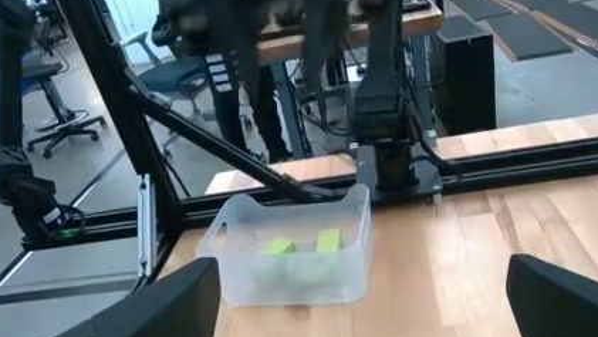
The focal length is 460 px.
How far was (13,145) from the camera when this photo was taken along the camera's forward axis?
72.7 centimetres

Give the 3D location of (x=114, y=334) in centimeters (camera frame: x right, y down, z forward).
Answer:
(-2.7, 2.5, 6.8)

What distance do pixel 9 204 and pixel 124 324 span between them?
0.793 metres

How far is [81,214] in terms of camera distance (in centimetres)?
81.7

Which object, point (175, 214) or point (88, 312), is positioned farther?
point (88, 312)

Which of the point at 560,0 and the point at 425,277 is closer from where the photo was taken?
the point at 425,277

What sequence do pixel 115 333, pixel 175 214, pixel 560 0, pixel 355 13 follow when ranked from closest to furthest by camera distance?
pixel 115 333 → pixel 355 13 → pixel 175 214 → pixel 560 0

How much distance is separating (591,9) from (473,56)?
2.610 metres

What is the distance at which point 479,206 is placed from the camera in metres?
0.609

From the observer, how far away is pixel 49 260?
93.90 inches

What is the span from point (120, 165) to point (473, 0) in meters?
4.144

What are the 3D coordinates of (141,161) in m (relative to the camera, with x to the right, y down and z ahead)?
(-0.228, -0.009, 0.685)

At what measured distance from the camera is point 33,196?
747 mm

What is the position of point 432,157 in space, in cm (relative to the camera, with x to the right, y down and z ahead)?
(20.2, -1.7, 68.4)

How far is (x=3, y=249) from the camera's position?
2613mm

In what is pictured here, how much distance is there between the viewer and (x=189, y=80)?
10.557 feet

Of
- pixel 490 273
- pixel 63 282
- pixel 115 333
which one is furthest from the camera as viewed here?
pixel 63 282

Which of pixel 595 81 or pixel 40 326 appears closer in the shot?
pixel 40 326

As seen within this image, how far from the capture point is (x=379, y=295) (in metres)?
0.508

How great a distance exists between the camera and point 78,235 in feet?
2.553

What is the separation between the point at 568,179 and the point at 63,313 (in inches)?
79.22

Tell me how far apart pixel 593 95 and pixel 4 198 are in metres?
2.966

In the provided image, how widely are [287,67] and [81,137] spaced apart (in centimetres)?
268.6
